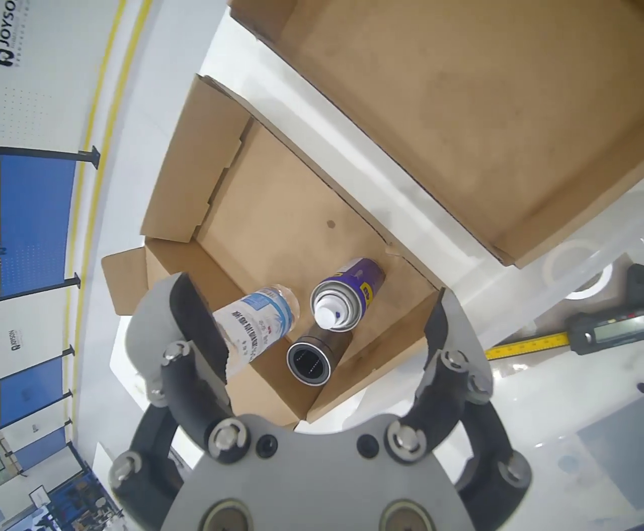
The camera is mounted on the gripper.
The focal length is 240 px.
The estimated depth of the purple spray can at column 348, row 298 from the camera is 176 millimetres.
The z-distance from the camera to the spot at column 484, row 72 is 182 millimetres.
A string stretched from the spot at column 484, row 72 to the purple spray can at column 348, row 298 would measure 215 millimetres.
For the spot at column 87, row 425 versus the spot at column 112, row 46, the deeper object is the spot at column 87, row 425.
Between the spot at column 359, row 285 and the spot at column 218, row 520, the one lying at greater depth is the spot at column 359, row 285.
The spot at column 437, row 84 sits 197 millimetres from the camera.
